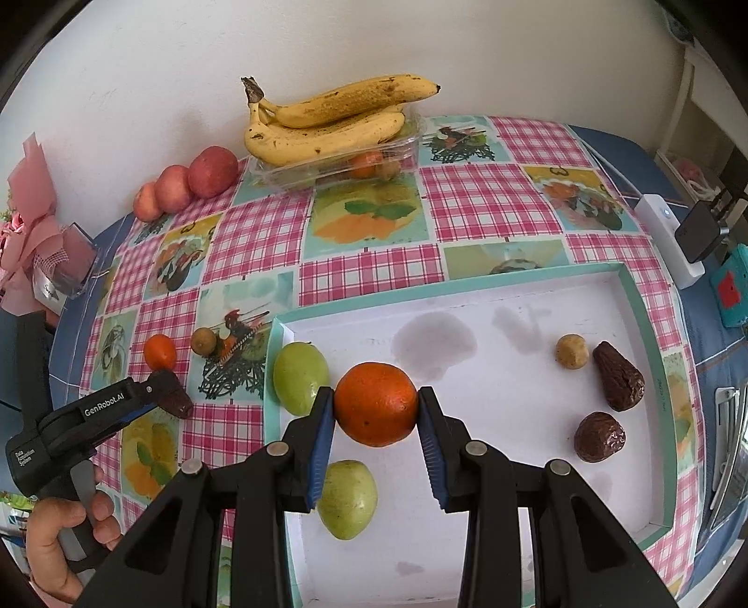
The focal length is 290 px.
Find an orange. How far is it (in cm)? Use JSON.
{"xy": [377, 403], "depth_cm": 10.5}
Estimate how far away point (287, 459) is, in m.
0.075
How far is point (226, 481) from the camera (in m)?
0.069
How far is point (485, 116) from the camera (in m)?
0.318
